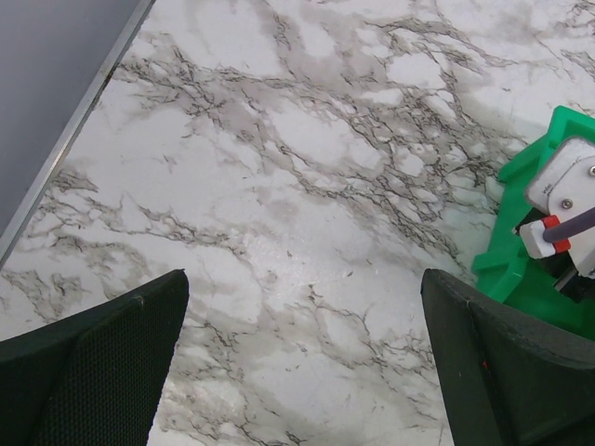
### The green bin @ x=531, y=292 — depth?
roughly 34.3 centimetres

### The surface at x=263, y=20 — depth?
roughly 40.2 centimetres

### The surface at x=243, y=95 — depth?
roughly 38.5 centimetres

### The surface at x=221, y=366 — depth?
roughly 33.4 centimetres

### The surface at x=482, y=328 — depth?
roughly 9.3 centimetres

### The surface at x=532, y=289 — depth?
roughly 34.3 centimetres

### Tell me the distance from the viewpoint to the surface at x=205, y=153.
roughly 37.3 centimetres

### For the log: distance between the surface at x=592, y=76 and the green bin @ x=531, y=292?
roughly 23.5 centimetres

